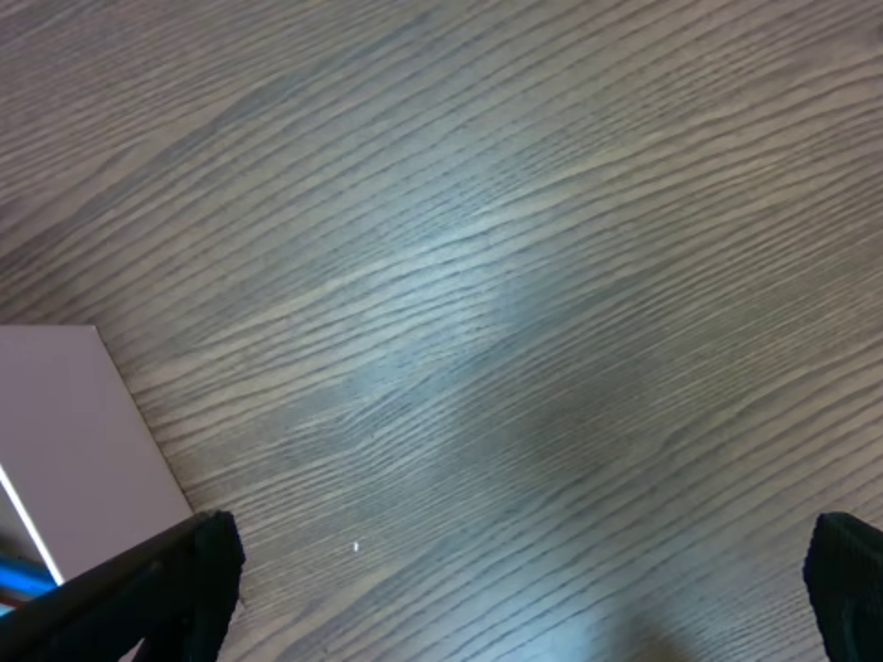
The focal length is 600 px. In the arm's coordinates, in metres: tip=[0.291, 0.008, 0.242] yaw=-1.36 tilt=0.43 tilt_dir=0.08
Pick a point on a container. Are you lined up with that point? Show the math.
Container: at (57, 433)
Where the gripper would land: (489, 387)
Gap right in the picture ≈ -0.199 m
Gap up in the picture ≈ -0.015 m
Picture right, in the arm's axes = (cos(yaw), sin(yaw)) = (cos(-1.36), sin(-1.36)) = (0.209, -0.978)
Picture up, in the arm's axes = (-sin(yaw), cos(yaw)) = (0.978, 0.209)
Move = gap right · picture right + gap up · picture up = -0.199 · (0.209, -0.978) + (-0.015) · (0.978, 0.209) = (-0.056, 0.191) m
Goal = tip + move = (0.291, 0.008) + (-0.056, 0.191) = (0.235, 0.199) m
Distance to move = √((-0.056)² + 0.191²) = 0.199 m
Lined up (within 0.02 m)? 0.199 ≥ 0.02, so no
